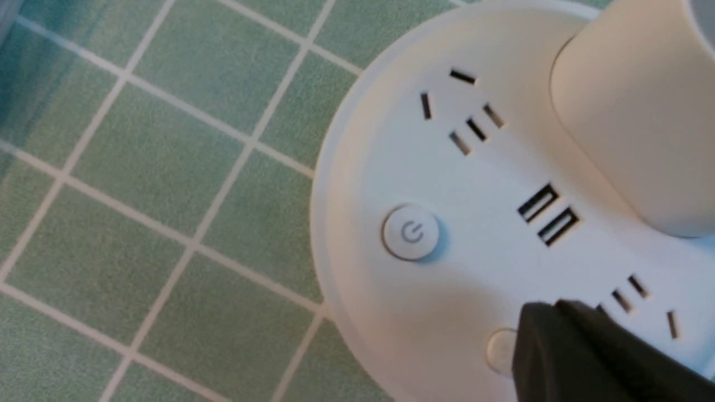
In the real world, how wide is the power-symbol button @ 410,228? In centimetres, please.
1.6 cm
